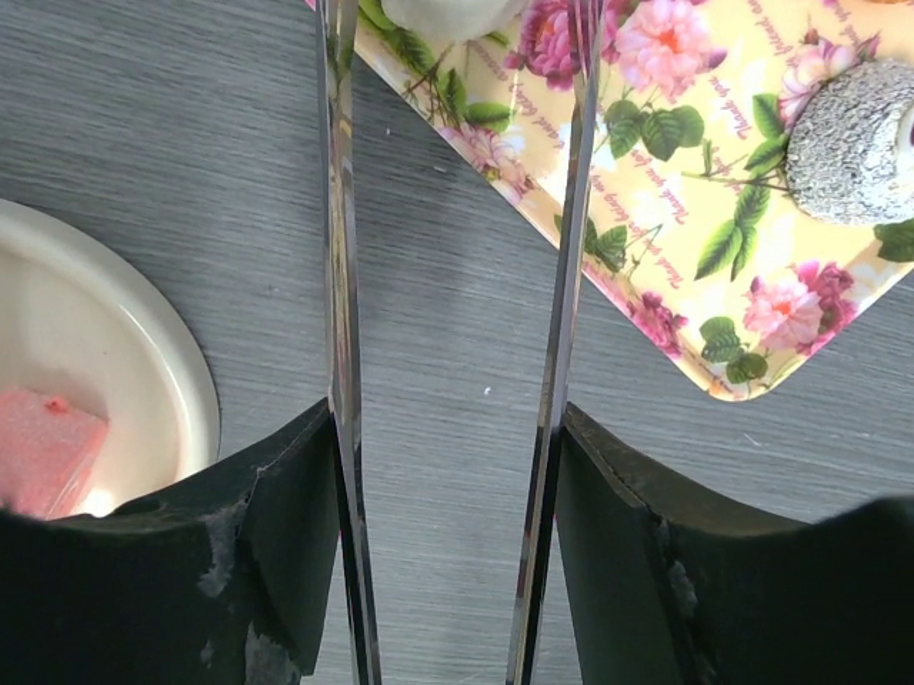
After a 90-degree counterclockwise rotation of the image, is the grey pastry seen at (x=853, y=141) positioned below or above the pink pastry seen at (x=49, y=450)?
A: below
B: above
B
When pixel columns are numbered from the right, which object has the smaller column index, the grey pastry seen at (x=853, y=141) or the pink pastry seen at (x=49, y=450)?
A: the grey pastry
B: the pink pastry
A
